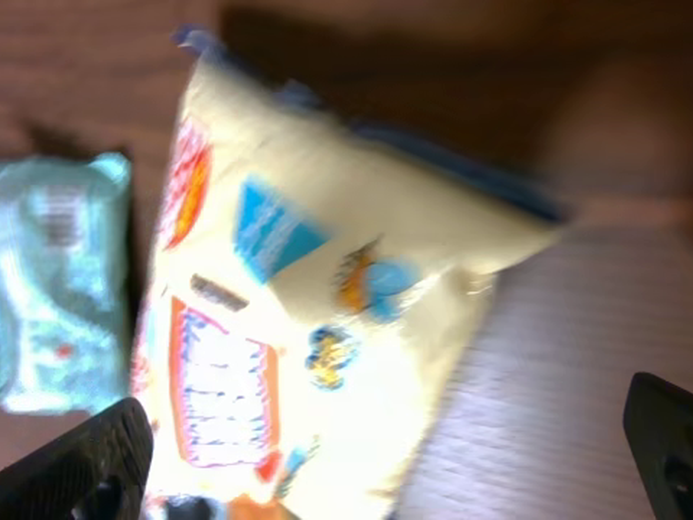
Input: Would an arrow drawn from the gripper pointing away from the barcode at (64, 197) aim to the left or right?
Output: right
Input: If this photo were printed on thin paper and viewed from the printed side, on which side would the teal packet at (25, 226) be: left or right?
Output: left
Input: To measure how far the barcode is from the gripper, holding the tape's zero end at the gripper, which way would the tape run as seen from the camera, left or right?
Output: left
